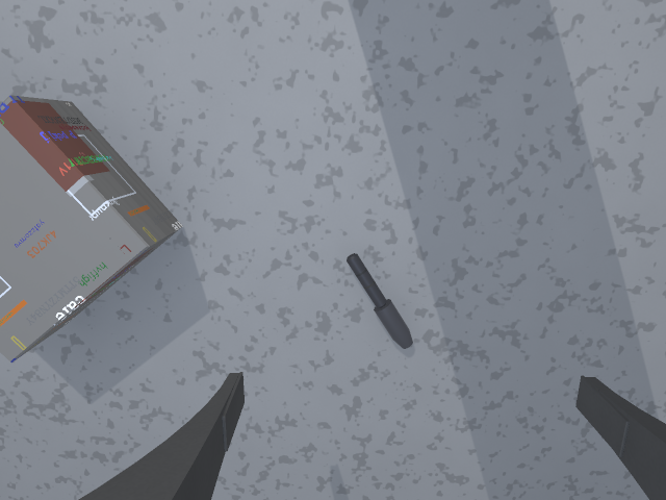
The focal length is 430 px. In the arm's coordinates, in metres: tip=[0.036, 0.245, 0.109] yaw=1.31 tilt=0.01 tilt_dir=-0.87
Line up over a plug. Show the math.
Plug: pixel (381, 304)
Going straight down, the gripper lands at: (384, 291)
Offset right in the image ≈ -0.002 m
Offset up in the image ≈ -0.005 m
Image right, in the arm's axes = (cos(yaw), sin(yaw)) = (cos(1.31), sin(1.31)) = (0.258, 0.966)
Image up, in the arm's axes = (-sin(yaw), cos(yaw)) = (-0.966, 0.258)
Move = offset right × image right + offset up × image up = -0.002 × (0.258, 0.966) + (-0.005) × (-0.966, 0.258) = (0.004, -0.003) m
Target = tip + move = (0.036, 0.245) + (0.004, -0.003) = (0.040, 0.242) m
Length of the move = √(0.004² + (-0.003)²) = 0.005 m
Lined up to begin with (within 0.02 m)? 0.005 < 0.02, so yes
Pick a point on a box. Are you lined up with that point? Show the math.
Box: pixel (65, 219)
Going straight down, the gripper lands at: (384, 291)
Offset right in the image ≈ -0.131 m
Offset up in the image ≈ 0.043 m
Image right, in the arm's axes = (cos(yaw), sin(yaw)) = (cos(1.31), sin(1.31)) = (0.258, 0.966)
Image up, in the arm's axes = (-sin(yaw), cos(yaw)) = (-0.966, 0.258)
Move = offset right × image right + offset up × image up = -0.131 × (0.258, 0.966) + 0.043 × (-0.966, 0.258) = (-0.075, -0.115) m
Target = tip + move = (0.036, 0.245) + (-0.075, -0.115) = (-0.039, 0.130) m
Length of the move = √((-0.075)² + (-0.115)²) = 0.137 m
Lined up (within 0.02 m)? 0.137 ≥ 0.02, so no
